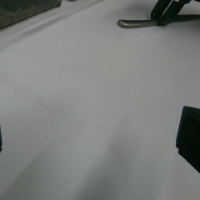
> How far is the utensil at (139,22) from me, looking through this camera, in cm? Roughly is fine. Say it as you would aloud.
Thirty-one centimetres.
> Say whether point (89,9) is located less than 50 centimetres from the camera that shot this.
Yes.
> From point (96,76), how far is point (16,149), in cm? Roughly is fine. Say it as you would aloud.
Eleven centimetres.
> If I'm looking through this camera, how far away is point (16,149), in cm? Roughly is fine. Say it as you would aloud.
Twelve centimetres.
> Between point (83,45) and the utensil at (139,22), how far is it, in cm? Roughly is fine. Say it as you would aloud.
Thirteen centimetres.
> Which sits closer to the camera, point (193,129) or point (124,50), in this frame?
Point (193,129).
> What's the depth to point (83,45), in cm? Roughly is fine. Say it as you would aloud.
Twenty-three centimetres.
